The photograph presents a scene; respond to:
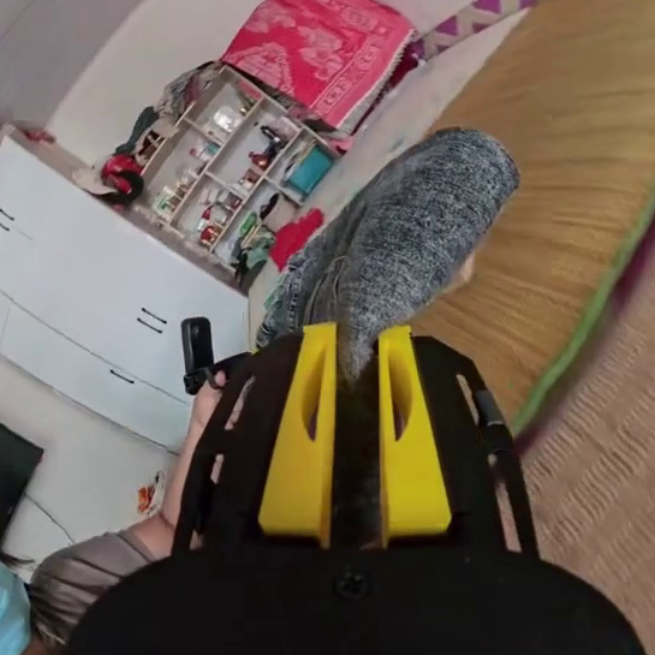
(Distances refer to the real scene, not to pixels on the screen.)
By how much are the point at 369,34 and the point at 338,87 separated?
21.43 inches

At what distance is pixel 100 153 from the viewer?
105.95 inches

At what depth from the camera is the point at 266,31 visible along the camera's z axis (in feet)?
7.266

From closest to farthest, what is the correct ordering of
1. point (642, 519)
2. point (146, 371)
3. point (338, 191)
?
point (642, 519) < point (338, 191) < point (146, 371)

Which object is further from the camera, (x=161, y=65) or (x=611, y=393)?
(x=161, y=65)

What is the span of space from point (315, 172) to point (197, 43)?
1748 millimetres

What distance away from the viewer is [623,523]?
212 millimetres

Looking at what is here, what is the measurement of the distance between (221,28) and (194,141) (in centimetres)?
114.0

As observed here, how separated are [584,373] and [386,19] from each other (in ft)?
10.148

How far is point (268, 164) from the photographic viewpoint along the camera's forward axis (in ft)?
9.518

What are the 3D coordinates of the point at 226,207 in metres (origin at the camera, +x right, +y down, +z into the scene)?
(-0.979, -1.134, 3.086)

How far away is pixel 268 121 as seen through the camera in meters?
2.823

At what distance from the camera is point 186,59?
2472 millimetres

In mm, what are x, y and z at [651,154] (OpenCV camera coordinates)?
(496, -272, 331)

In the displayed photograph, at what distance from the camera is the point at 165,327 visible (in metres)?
2.775

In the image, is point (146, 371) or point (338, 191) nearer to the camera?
point (338, 191)

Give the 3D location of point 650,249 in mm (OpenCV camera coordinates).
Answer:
(400, -98, 296)

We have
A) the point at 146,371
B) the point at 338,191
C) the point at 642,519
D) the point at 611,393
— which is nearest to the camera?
the point at 642,519

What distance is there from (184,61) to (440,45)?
2.294 metres

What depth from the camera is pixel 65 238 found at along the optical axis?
2248 millimetres

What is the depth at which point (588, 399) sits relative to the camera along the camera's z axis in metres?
0.307

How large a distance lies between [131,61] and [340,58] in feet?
6.560
